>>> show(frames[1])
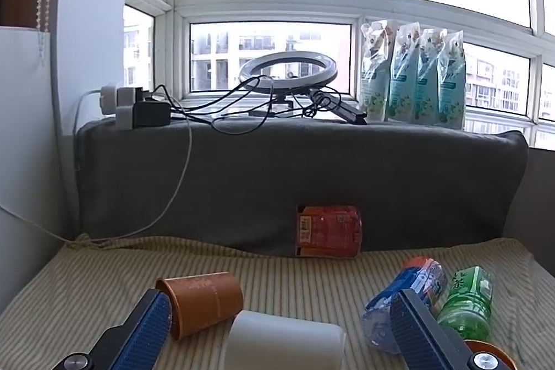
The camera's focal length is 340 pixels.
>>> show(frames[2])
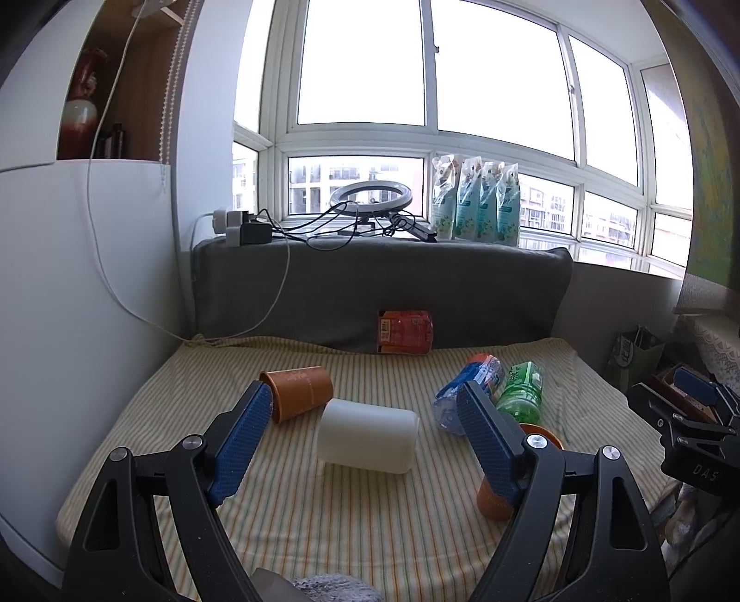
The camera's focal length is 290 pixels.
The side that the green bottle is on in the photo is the right.
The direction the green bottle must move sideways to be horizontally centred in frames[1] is left.
